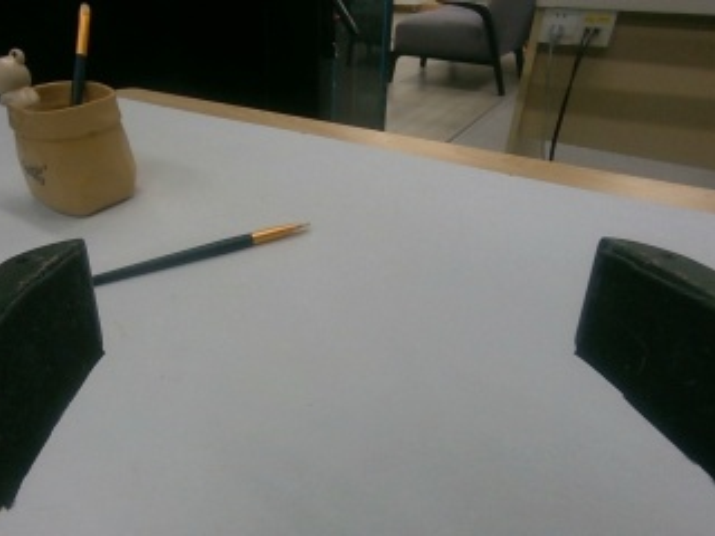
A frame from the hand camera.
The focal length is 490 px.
To grasp the tan sack-shaped pen holder, what opening width is needed in millimetres? I'd say 71 mm.
